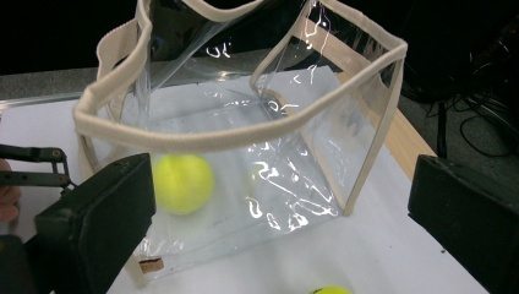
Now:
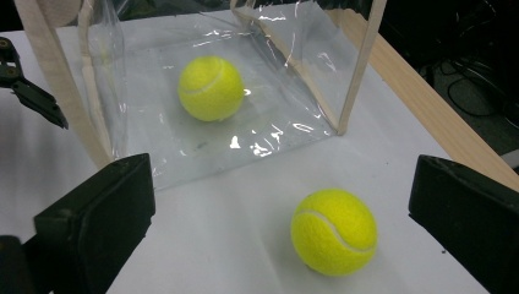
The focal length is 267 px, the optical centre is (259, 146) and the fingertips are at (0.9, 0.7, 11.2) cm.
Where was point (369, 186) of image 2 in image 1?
[372, 272]
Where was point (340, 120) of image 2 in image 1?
[348, 201]
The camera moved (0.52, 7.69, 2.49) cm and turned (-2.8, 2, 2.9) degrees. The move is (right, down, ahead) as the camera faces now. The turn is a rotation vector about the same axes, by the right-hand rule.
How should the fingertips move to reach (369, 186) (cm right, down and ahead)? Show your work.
Match in image 1: (372, 272)
Lens distortion: small
Corrected for the turn = (372, 272) rotated by (2.8, -2, -2.9) degrees = (365, 249)
Disparity in y = 249 − 186 = 63 px
Pixels from centre = 249 − 146 = 103 px
Depth = (focal length × move down − pixels from centre × move ahead) / disparity = (267 × 7.69 − 103 × 2.49) / 63 = (2053.23 − 256.47) / 63 = 1796.76 / 63 = 28.5 cm
Right of the camera = (x − centre x) × depth / focal length = (369 − 259) × 28.5 / 267 = 11.7 cm
Down from the camera = (y − centre y) × depth / focal length = (186 − 146) × 28.5 / 267 = 4.3 cm
Offset = (right, down, depth) − fingertips = (11.7, 4.3, 28.5) − (0.9, 0.7, 11.2) = (10.8, 3.6, 17.3) cm
If I closed now, would that point be between the fingertips? no
